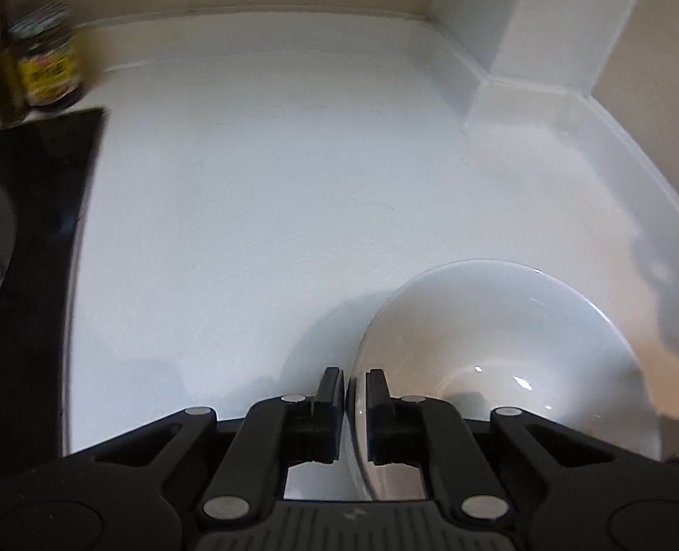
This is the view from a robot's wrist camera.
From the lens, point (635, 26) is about 32.3 cm away.
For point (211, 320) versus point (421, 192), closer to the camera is point (211, 320).
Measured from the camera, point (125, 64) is 39.2 cm away.
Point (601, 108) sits 39.4 cm from the camera.
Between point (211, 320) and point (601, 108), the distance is 43.5 cm.
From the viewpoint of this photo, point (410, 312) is 19.4 cm away.
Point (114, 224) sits 27.7 cm from the camera.
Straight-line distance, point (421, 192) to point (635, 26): 30.1 cm.
